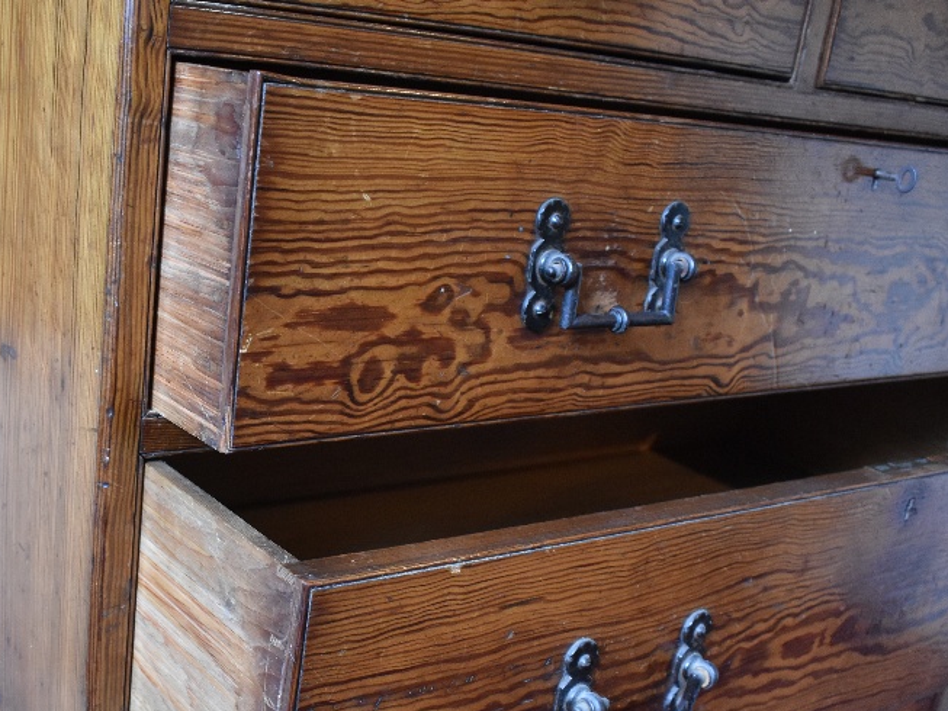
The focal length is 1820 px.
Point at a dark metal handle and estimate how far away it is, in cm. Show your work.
Pixel: (568, 274)
Edge pixels: (526, 282), (696, 267)
Apparent size = sqrt((696 - 526)^2 + (282 - 267)^2) = 171 px
Real size: about 10.8 cm
Depth = focal length * real size / apparent size = 1820 * 10.8 / 171 = 114.9 cm
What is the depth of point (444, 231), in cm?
109.3
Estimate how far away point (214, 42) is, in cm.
106.0
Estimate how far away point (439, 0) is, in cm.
109.6
